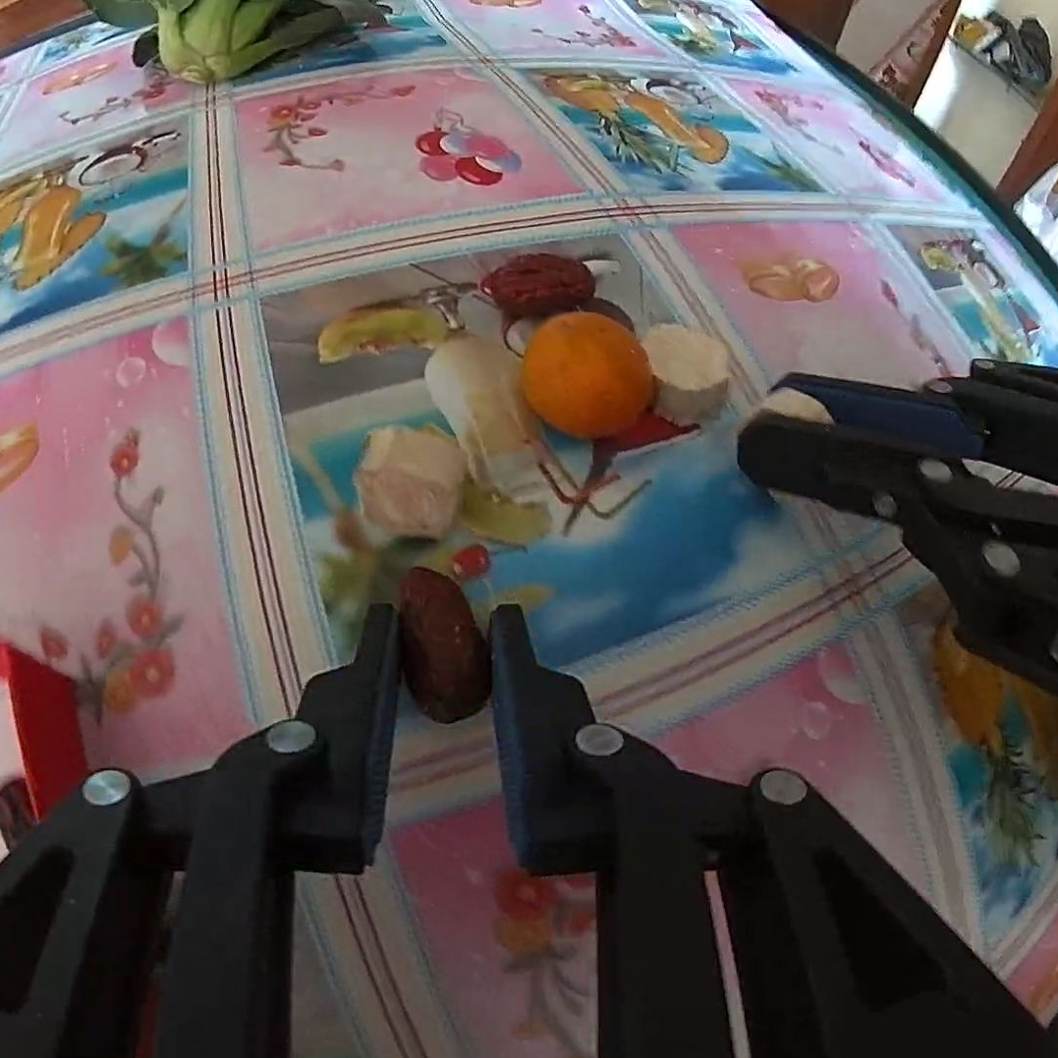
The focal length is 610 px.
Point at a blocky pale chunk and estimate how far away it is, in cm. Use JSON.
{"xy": [409, 479], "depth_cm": 12.7}
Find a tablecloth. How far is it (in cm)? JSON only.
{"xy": [52, 437], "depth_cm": 14.7}
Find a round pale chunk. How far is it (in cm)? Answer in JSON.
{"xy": [688, 370], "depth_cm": 14.6}
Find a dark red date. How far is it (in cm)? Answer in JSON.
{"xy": [440, 658], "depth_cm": 11.2}
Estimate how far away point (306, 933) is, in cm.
9.5
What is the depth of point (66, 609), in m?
0.125
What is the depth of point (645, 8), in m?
0.336
